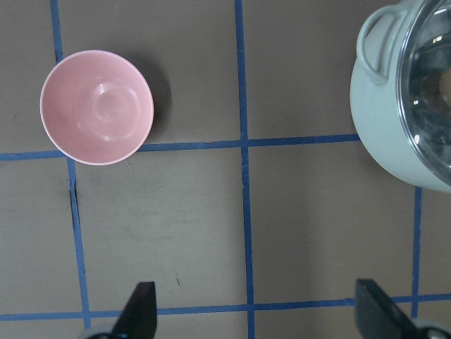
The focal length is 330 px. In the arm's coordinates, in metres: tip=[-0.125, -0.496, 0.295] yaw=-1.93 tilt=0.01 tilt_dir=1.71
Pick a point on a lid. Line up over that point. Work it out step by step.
Lid: at (423, 74)
Going straight down, the gripper lands at: (237, 188)
Gap right in the picture ≈ 0.224 m
Gap up in the picture ≈ 0.146 m
Picture right, in the arm's axes = (cos(yaw), sin(yaw)) = (cos(-1.93), sin(-1.93)) = (-0.352, -0.936)
Picture up, in the arm's axes = (-sin(yaw), cos(yaw)) = (0.936, -0.352)
Move = gap right * picture right + gap up * picture up = 0.224 * (-0.352, -0.936) + 0.146 * (0.936, -0.352) = (0.058, -0.261) m
New position = tip + move = (-0.125, -0.496) + (0.058, -0.261) = (-0.067, -0.757) m
Distance to move = sqrt(0.058^2 + (-0.261)^2) = 0.267 m
Lined up before moving (within 0.02 m)? 0.267 >= 0.02, so no
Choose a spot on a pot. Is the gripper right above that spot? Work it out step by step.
Pot: at (402, 72)
Going straight down, the gripper lands at: (237, 188)
Gap right in the picture ≈ 0.149 m
Gap up in the picture ≈ 0.132 m
Picture right, in the arm's axes = (cos(yaw), sin(yaw)) = (cos(-1.93), sin(-1.93)) = (-0.352, -0.936)
Picture up, in the arm's axes = (-sin(yaw), cos(yaw)) = (0.936, -0.352)
Move = gap right * picture right + gap up * picture up = 0.149 * (-0.352, -0.936) + 0.132 * (0.936, -0.352) = (0.071, -0.186) m
New position = tip + move = (-0.125, -0.496) + (0.071, -0.186) = (-0.054, -0.682) m
Distance to move = sqrt(0.071^2 + (-0.186)^2) = 0.199 m
Lined up (within 0.02 m)? 0.199 >= 0.02, so no
